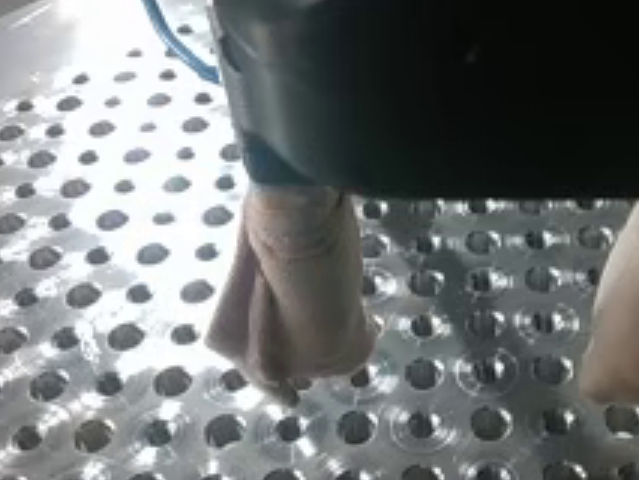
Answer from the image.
How far into the scene is pixel (130, 181), counting from the camera, in cm? Return JSON.
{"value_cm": 27.0}
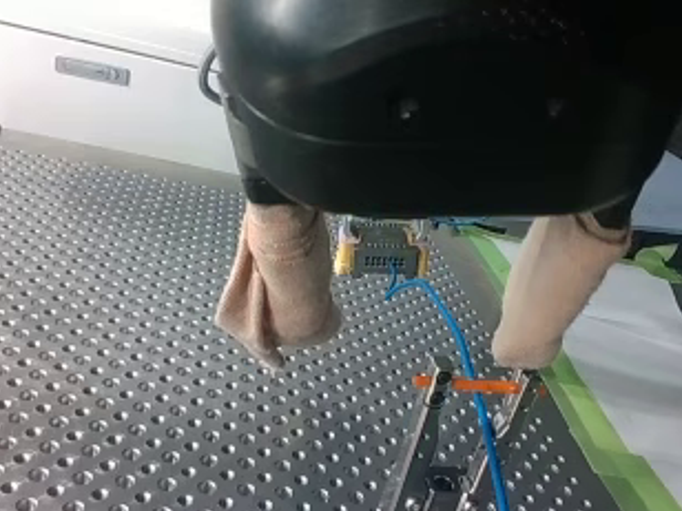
How far into the scene is the white wall at (74, 29), counting from the camera, in cm? Return JSON.
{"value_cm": 111.7}
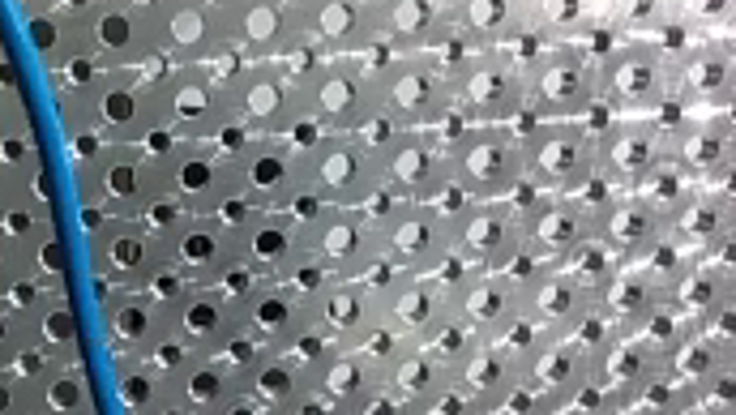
How far into the scene is pixel (434, 109), counting from the camera, in cm? Return JSON.
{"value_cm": 35.7}
